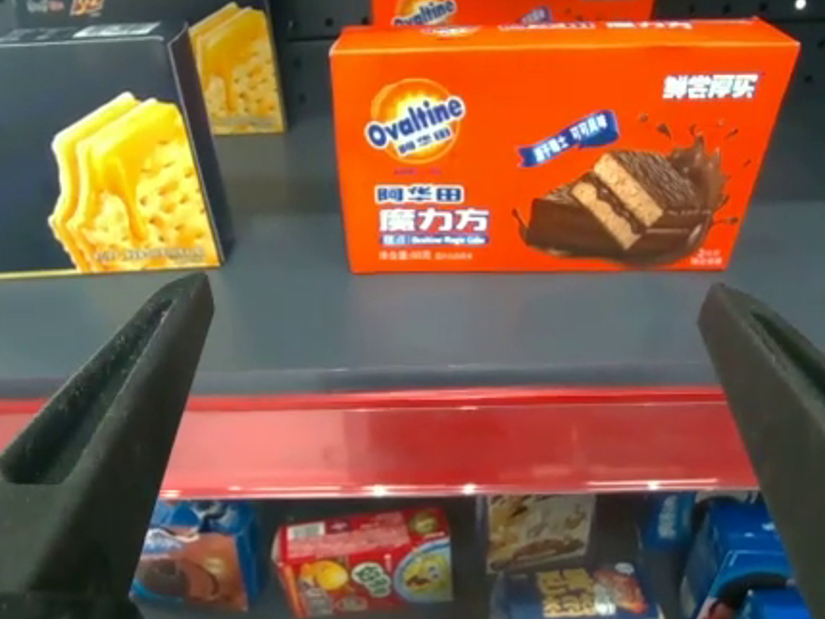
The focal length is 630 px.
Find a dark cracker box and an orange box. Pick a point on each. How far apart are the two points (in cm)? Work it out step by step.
Dark cracker box: pixel (2, 156), depth ≈ 26.0 cm
Orange box: pixel (562, 147), depth ≈ 25.5 cm
Offset across the image ≈ 23.2 cm
Depth offset = 26.0 - 25.5 = 0.5 cm
Total distance = sqrt(offset across the image^2 + depth offset^2) = sqrt(23.2^2 + 0.5^2) = 23.2 cm
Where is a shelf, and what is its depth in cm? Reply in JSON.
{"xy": [366, 348], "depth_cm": 24.9}
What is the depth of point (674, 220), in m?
0.272
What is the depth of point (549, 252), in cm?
28.5
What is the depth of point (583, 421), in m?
0.233
